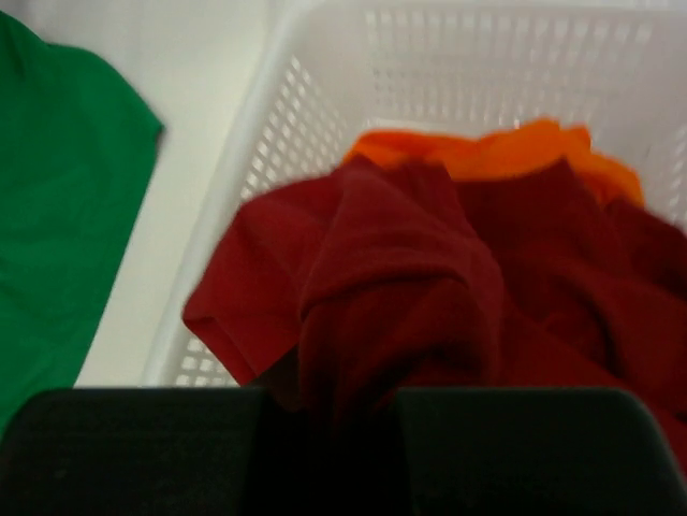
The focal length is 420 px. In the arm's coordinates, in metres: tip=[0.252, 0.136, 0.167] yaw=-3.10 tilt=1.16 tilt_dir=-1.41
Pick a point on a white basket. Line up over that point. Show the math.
White basket: at (351, 67)
Going straight down, the gripper lands at: (410, 349)
Error right in the picture ≈ -0.023 m
Error up in the picture ≈ 0.194 m
Picture right, in the arm's axes = (cos(yaw), sin(yaw)) = (cos(-3.10), sin(-3.10)) = (-0.999, -0.042)
Picture up, in the arm's axes = (-sin(yaw), cos(yaw)) = (0.042, -0.999)
Move = error right × picture right + error up × picture up = -0.023 × (-0.999, -0.042) + 0.194 × (0.042, -0.999) = (0.031, -0.193) m
New position = tip + move = (0.252, 0.136) + (0.031, -0.193) = (0.283, -0.057) m
Distance to move = √(0.031² + (-0.193)²) = 0.195 m
Lined up already (within 0.02 m)? 0.195 ≥ 0.02, so no
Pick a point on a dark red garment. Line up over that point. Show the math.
Dark red garment: at (390, 266)
Going straight down, the gripper lands at: (410, 349)
Error right in the picture ≈ 0.026 m, after correcting for the viewing angle (in raw pixels, the point is left of the landing spot)
Error up in the picture ≈ 0.003 m
Picture right, in the arm's axes = (cos(yaw), sin(yaw)) = (cos(-3.10), sin(-3.10)) = (-0.999, -0.042)
Picture up, in the arm's axes = (-sin(yaw), cos(yaw)) = (0.042, -0.999)
Move = error right × picture right + error up × picture up = 0.026 × (-0.999, -0.042) + 0.003 × (0.042, -0.999) = (-0.026, -0.004) m
New position = tip + move = (0.252, 0.136) + (-0.026, -0.004) = (0.226, 0.132) m
Distance to move = √((-0.026)² + (-0.004)²) = 0.026 m
Lined up already (within 0.02 m)? 0.026 ≥ 0.02, so no
